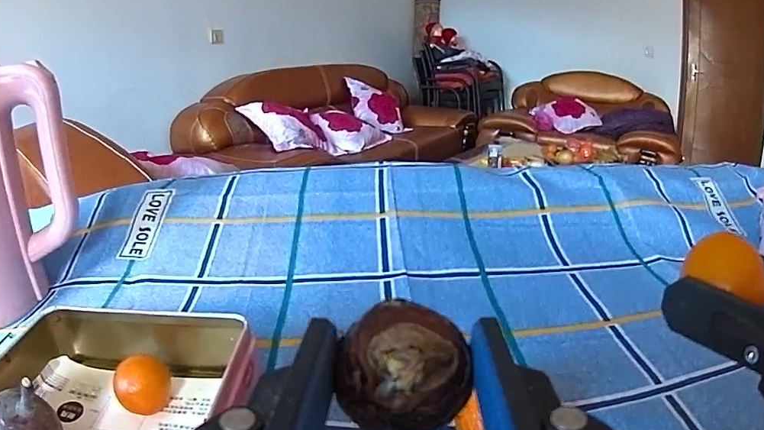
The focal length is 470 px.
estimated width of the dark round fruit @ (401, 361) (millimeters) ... 34
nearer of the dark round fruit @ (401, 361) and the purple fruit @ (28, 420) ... dark round fruit
